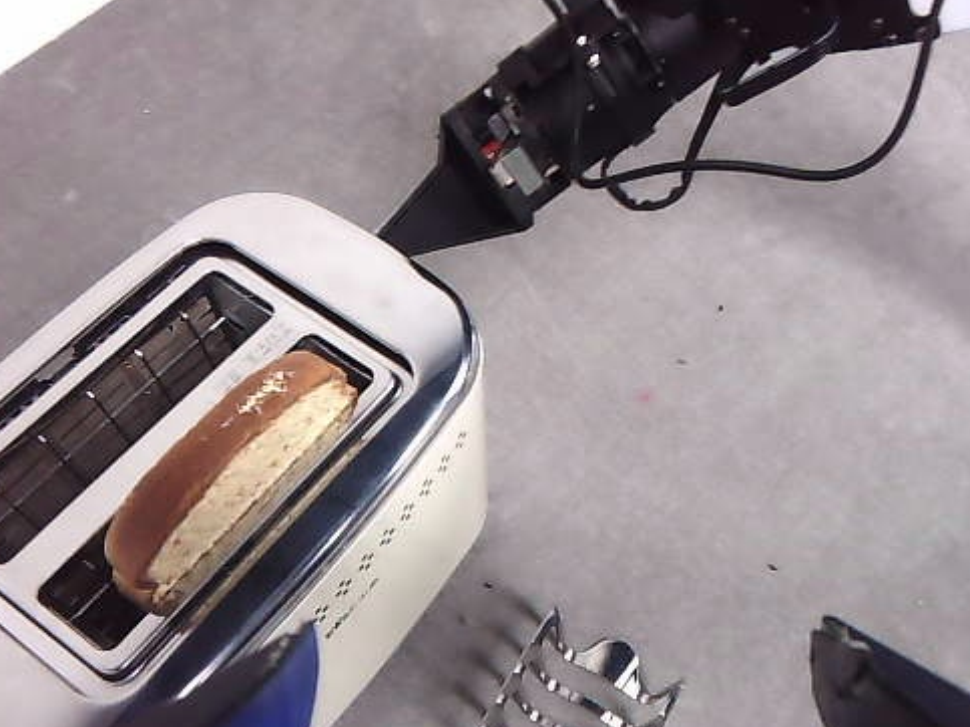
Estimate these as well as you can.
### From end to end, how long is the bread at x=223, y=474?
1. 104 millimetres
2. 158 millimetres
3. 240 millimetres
1.

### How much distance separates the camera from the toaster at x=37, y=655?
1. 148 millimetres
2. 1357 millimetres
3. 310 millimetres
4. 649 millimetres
3.

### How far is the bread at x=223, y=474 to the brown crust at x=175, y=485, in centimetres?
1.5 centimetres

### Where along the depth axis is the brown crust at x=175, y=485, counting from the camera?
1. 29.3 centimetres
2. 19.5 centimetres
1.

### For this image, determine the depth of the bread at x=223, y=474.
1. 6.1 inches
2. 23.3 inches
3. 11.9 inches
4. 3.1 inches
3.

